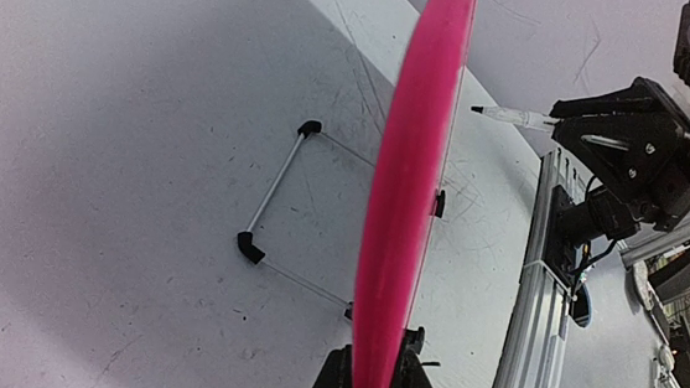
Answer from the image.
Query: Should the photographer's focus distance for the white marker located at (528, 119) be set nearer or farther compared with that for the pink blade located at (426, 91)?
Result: farther
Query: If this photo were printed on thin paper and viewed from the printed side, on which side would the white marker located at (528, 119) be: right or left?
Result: right
